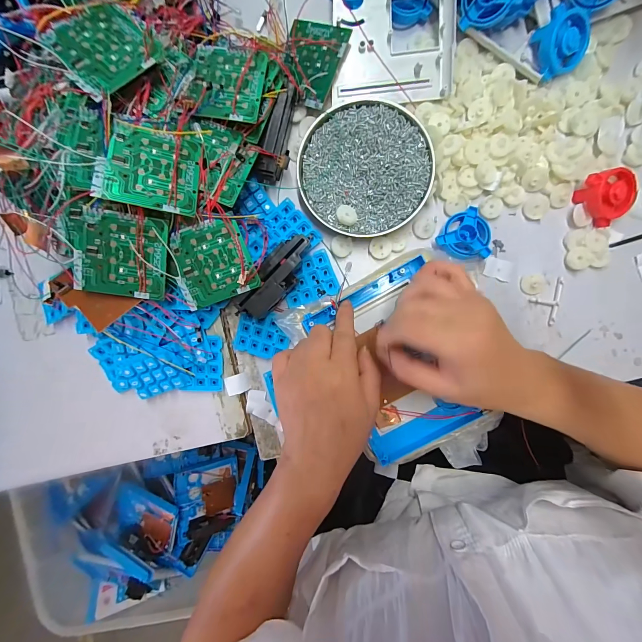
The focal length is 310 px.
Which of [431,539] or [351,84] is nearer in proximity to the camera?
[431,539]

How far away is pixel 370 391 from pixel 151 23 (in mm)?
387

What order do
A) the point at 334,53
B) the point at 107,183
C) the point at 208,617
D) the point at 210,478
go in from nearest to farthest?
the point at 107,183
the point at 208,617
the point at 334,53
the point at 210,478

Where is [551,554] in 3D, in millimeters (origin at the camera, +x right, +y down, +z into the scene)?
(156, 158, 209)

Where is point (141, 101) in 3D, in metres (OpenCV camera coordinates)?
(-0.158, -0.193, 0.272)

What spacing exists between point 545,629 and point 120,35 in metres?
0.519

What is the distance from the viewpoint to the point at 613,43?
0.319 meters

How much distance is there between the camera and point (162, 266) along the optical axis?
28.2 centimetres

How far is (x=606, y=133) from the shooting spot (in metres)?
0.318

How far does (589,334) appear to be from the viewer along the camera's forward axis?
33.1cm

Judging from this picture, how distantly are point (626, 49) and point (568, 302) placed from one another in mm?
268

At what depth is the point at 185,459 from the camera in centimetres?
70.4

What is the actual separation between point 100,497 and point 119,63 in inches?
34.13

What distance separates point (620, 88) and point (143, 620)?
128.7 centimetres

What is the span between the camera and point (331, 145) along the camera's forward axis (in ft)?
1.062

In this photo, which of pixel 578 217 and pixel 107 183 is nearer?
pixel 107 183

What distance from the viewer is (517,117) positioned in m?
0.317

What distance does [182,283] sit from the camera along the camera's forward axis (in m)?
0.295

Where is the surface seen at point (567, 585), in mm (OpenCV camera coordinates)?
(154, 165, 193)

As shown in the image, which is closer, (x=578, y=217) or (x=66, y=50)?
(x=66, y=50)

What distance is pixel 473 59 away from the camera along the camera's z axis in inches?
12.71

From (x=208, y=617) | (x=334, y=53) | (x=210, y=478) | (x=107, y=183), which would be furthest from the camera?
(x=210, y=478)

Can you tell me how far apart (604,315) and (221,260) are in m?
0.400
